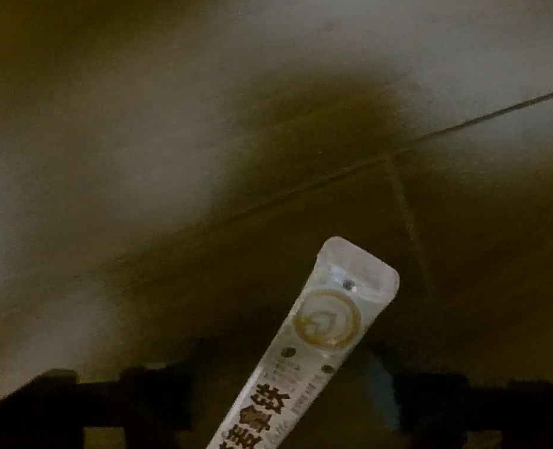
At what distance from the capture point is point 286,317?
0.163 m

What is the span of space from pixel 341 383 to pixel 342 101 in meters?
0.112

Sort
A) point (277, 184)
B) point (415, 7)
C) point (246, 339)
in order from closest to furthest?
point (415, 7) → point (277, 184) → point (246, 339)

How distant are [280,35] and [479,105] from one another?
0.068m

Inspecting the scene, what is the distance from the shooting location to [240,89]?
0.453 ft

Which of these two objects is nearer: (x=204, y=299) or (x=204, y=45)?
(x=204, y=45)

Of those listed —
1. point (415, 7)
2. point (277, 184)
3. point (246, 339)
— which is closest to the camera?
point (415, 7)

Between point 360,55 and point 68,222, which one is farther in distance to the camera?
point 68,222

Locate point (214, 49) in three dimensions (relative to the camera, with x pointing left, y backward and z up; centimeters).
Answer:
(2.1, -13.4, 5.7)

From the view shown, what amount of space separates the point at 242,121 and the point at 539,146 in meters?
0.102

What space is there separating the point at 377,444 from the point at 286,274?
0.097 m

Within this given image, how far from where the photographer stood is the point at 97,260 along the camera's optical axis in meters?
0.166

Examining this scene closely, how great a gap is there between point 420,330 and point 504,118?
0.277 ft

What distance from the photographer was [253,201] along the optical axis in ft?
0.493

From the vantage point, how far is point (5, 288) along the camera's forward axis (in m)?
0.178

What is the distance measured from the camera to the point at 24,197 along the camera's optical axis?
0.528 ft

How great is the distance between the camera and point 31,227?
0.165 meters

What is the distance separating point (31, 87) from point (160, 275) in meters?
0.091

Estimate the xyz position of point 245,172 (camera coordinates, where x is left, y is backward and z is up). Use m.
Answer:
(0.010, -0.147, 0.017)

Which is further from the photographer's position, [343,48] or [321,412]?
[321,412]

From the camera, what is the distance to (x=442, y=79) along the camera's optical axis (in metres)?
0.128

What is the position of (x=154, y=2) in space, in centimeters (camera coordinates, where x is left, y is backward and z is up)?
(4.2, -13.1, 7.5)

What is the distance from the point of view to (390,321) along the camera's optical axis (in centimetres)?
15.9
